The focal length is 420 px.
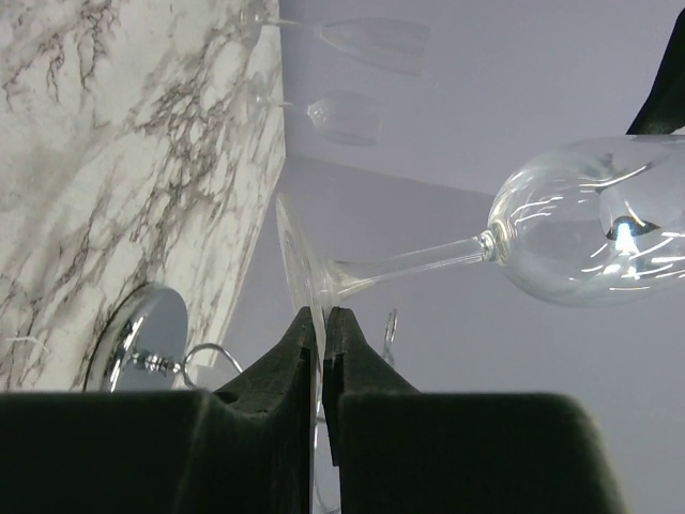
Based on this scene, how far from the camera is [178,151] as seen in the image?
1.295 ft

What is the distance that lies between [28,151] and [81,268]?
0.094 metres

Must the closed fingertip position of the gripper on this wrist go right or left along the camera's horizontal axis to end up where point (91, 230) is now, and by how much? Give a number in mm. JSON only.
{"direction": "left", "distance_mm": 171}

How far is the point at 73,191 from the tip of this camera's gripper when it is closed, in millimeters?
212

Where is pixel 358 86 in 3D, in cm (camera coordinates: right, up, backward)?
(2.3, 30.0, -73.0)

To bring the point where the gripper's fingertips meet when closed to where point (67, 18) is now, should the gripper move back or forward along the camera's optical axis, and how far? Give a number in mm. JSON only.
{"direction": "forward", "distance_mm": 83}

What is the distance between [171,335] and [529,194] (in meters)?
0.367

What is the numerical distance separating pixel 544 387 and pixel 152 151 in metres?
0.692

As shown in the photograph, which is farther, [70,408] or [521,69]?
[521,69]

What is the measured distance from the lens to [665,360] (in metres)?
0.745

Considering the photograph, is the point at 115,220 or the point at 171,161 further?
the point at 171,161

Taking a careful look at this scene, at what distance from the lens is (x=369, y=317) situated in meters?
0.754

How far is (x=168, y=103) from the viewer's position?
0.358 metres

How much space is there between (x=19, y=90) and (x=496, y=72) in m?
0.638

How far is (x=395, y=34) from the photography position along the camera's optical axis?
63.7cm

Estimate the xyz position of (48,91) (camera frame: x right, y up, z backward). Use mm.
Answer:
(-163, 92, -230)

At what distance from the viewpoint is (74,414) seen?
0.108 ft

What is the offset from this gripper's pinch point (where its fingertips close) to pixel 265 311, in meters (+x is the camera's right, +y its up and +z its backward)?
(-0.132, -0.073, -0.594)

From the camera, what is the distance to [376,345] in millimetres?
730

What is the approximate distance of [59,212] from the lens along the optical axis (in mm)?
259

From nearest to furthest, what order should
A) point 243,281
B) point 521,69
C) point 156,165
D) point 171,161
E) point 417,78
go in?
1. point 156,165
2. point 171,161
3. point 521,69
4. point 417,78
5. point 243,281

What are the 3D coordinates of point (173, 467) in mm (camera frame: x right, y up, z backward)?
(-12, -15, -30)

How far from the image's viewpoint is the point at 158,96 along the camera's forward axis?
0.340 m

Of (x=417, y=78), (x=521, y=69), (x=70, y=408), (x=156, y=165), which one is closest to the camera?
(x=70, y=408)

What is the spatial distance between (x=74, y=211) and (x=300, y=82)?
562 mm

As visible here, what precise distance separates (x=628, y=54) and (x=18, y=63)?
2.349 feet

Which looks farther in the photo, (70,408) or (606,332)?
(606,332)
